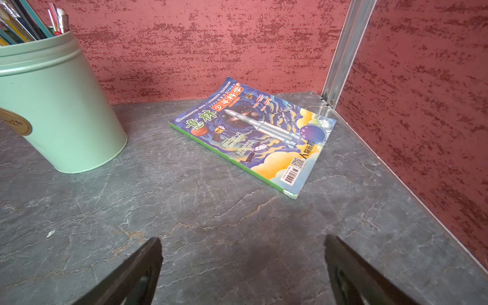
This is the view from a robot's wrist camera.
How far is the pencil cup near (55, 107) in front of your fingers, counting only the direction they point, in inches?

5.3 in

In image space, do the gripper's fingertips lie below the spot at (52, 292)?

no

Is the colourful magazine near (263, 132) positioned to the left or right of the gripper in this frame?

right

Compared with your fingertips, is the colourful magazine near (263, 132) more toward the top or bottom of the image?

top

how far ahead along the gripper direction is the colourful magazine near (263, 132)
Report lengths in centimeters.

22.8 cm

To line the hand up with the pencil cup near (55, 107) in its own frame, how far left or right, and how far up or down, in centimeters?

21.8 cm to the left / 4.0 cm up

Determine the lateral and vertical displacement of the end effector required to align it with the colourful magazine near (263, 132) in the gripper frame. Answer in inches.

1.5 in to the right / 1.0 in down

